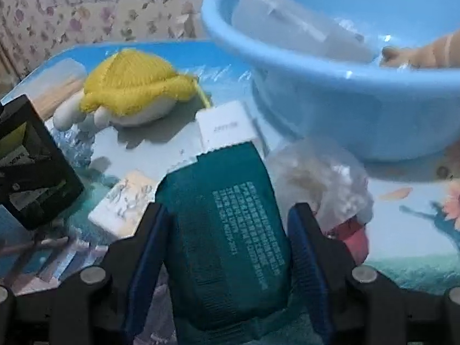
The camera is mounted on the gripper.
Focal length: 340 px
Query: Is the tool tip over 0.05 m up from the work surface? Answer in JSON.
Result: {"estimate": true}
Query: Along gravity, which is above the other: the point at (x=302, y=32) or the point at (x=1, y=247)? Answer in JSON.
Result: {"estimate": "point at (x=302, y=32)"}
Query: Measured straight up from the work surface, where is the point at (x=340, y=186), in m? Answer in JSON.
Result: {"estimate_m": 0.04}
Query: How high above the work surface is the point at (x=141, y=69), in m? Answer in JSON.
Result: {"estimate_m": 0.06}
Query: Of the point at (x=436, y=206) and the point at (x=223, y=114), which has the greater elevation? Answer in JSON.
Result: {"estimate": "point at (x=223, y=114)"}
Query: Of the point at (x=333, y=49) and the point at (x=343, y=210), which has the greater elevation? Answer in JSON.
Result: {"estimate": "point at (x=333, y=49)"}
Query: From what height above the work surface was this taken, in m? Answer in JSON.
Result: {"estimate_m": 0.17}
